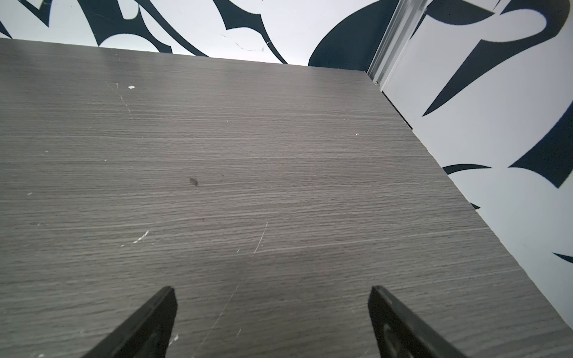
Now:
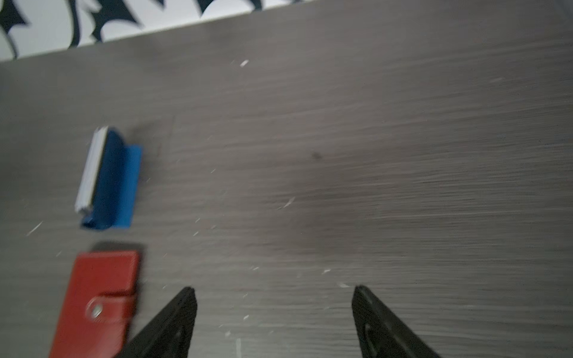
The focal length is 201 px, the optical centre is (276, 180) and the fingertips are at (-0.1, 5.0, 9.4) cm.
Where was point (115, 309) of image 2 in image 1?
out of view
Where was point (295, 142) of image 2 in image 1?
[170, 165]
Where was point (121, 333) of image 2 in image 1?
out of view
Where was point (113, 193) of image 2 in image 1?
out of view
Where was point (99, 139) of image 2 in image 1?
out of view
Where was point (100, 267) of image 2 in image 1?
out of view
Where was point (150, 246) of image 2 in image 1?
out of view
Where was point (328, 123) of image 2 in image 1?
[213, 151]
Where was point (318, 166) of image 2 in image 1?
[195, 191]
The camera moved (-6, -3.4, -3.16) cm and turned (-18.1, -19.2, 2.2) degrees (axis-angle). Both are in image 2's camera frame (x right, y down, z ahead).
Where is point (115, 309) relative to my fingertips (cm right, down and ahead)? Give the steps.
Same point in image 1: out of view, so can't triangulate
Depth by eye: about 20.0 cm
Right of the camera: about -16.0 cm
Down from the camera: about 12.1 cm
From the fingertips = (right, down, depth) - fingertips = (-16.0, 12.1, 20.0) - (-0.1, 5.0, 9.4) = (-15.9, 7.1, 10.6) cm
Is that point where the fingertips would close? no
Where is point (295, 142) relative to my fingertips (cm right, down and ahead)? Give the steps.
Same point in image 1: (170, 165)
Lens distortion: small
Corrected for the turn = (170, 165) rotated by (18.1, 19.2, -2.2) degrees = (240, 105)
Shift in x = 240 - 295 = -55 px
Pixels from centre = 240 - 276 = -36 px
Depth = (focal length * move right - pixels from centre * move ahead) / shift = (201 * (-6) - (-36) * (-3.16)) / (-55) = (-1206 - 113.76) / (-55) = -1319.76 / (-55) = 24.0 cm
Right of the camera: about 2.4 cm
Down from the camera: about -4.2 cm
From the fingertips = (right, down, depth) - fingertips = (2.4, -4.2, 24.0) - (-0.1, 5.0, 9.4) = (2.5, -9.2, 14.6) cm
Is that point where the fingertips would close? no
